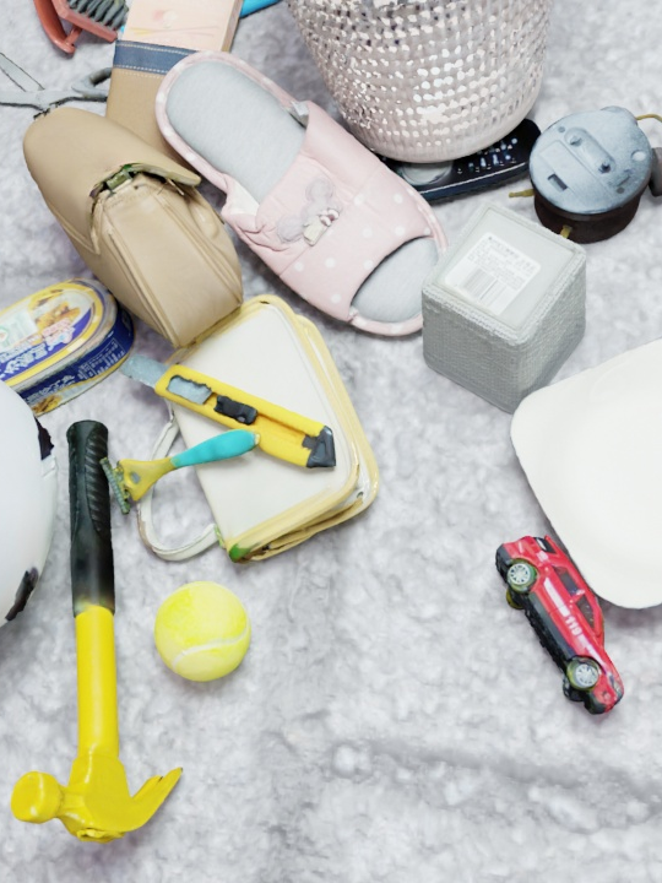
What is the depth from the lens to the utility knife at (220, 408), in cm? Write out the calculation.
Opposite edges: (121, 366), (335, 456)
True span parallel to the image plane ≈ 15.9 cm
Apparent span = √((335 - 121)² + (456 - 366)²) = 232 px
Focal length ≈ 1120 px
Distance from the camera = focal length · true span / apparent span = 1120 · 15.9 / 232 = 76.8 cm
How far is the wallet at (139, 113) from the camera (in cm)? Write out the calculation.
Opposite edges: (189, 49), (188, 169)
True span parallel to the image plane ≈ 9.6 cm
Apparent span = √((189 - 188)² + (169 - 49)²) = 120 px
Distance from the camera = focal length · true span / apparent span = 1120 · 9.6 / 120 = 89.6 cm
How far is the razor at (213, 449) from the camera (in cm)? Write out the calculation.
Opposite edges: (107, 476), (257, 443)
True span parallel to the image plane ≈ 10.6 cm
Apparent span = √((257 - 107)² + (476 - 443)²) = 154 px
Distance from the camera = focal length · true span / apparent span = 1120 · 10.6 / 154 = 77.1 cm
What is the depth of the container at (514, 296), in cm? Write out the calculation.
Opposite edges: (550, 231), (460, 386)
True span parallel to the image plane ≈ 12.0 cm
Apparent span = √((550 - 460)² + (386 - 231)²) = 179 px
Distance from the camera = focal length · true span / apparent span = 1120 · 12.0 / 179 = 75.1 cm
